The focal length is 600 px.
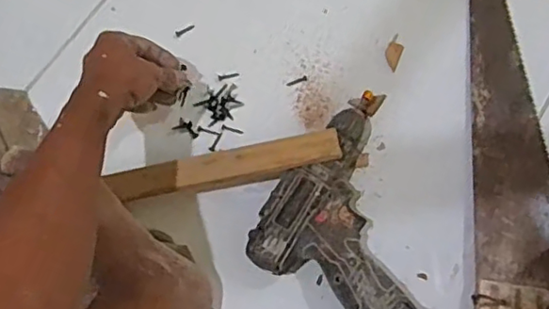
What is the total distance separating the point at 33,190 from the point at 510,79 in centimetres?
48.8

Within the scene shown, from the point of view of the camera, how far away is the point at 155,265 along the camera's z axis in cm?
50.8

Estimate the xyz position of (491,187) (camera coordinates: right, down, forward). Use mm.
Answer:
(219, 34, 600)

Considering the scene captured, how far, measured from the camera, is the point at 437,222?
600 mm

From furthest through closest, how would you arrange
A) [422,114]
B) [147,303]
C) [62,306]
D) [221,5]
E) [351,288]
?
1. [221,5]
2. [422,114]
3. [351,288]
4. [147,303]
5. [62,306]

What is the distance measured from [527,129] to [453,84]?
9.1 cm

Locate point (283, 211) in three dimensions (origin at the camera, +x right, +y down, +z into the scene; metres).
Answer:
(0.009, 0.054, 0.568)

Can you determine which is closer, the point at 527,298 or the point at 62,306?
the point at 62,306

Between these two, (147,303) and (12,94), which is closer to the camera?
(147,303)

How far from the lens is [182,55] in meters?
0.689

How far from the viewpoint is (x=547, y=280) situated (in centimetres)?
56.2

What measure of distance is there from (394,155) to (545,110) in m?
0.172

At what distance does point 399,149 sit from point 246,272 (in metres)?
0.204

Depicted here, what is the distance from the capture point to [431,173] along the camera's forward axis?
2.022 feet

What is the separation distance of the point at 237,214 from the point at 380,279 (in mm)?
165

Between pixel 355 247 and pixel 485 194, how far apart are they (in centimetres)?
14.9

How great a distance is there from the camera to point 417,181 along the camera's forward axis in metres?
0.617

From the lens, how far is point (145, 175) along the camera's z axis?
0.604 meters

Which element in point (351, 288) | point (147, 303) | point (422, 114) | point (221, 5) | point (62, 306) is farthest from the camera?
point (221, 5)

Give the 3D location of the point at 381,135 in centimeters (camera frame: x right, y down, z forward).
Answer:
(11.5, -2.1, 63.8)

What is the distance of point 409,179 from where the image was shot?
619 millimetres

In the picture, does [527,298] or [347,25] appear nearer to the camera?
[527,298]

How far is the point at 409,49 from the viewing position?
2.185ft
